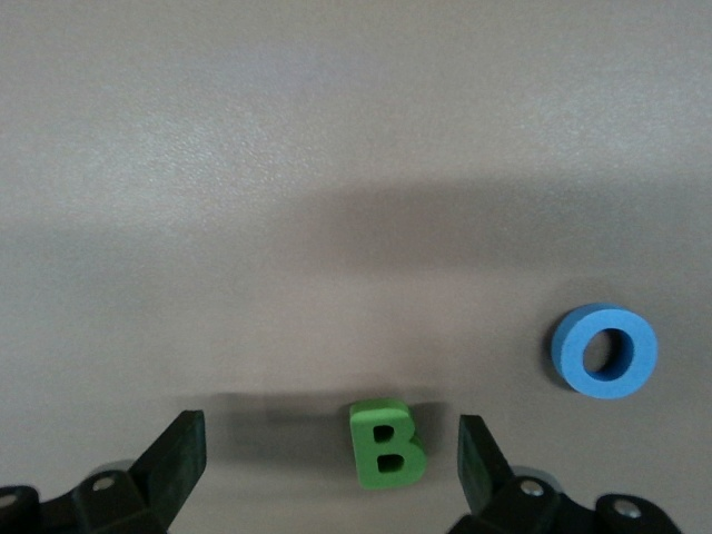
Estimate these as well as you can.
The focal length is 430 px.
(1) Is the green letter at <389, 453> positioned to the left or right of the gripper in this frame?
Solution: Right, judging by the image.
